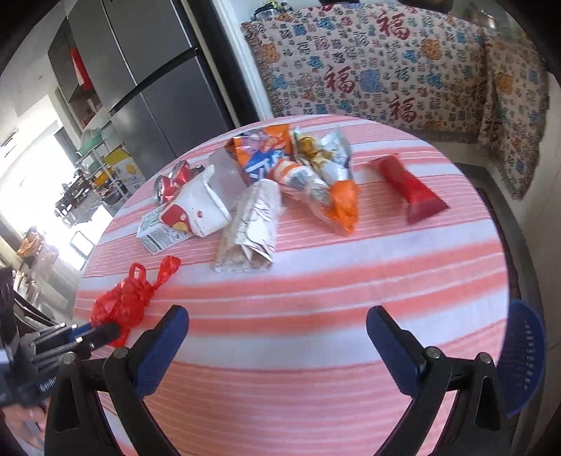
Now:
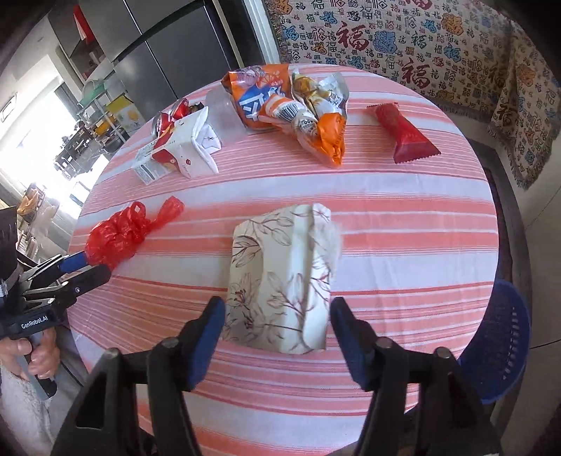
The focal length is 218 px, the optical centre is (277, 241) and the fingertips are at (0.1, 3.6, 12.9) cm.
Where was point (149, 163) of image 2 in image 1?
[155, 234]
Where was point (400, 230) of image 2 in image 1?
[417, 292]
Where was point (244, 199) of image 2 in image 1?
[261, 276]
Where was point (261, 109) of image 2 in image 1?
[268, 176]
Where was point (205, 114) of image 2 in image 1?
[209, 179]
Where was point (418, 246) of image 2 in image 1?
[435, 306]
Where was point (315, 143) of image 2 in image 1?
[328, 212]
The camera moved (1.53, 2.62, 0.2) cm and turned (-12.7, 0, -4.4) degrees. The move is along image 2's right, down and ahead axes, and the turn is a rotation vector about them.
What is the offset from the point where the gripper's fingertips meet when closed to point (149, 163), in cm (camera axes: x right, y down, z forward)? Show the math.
In image 1: (155, 234)
Lens distortion: too large to triangulate
Estimated depth ~ 23.9 cm
Right of the camera ~ -17.1 cm
Down from the camera ~ -10.3 cm
Offset = (right, down, depth) - fingertips = (-17.1, -10.3, 23.9) - (0.1, 3.6, 12.9) = (-17.2, -13.9, 11.0) cm
Between the fingers? no
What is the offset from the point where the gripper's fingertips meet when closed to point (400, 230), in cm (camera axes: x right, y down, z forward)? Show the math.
In image 1: (417, 292)
Lens distortion: too large to triangulate
Estimated depth ~ 15.4 cm
Right of the camera ~ 9.8 cm
Down from the camera ~ -0.9 cm
Offset = (right, down, depth) - fingertips = (9.8, -0.9, 15.4) - (0.1, 3.6, 12.9) = (9.7, -4.5, 2.5) cm
Between the fingers? no
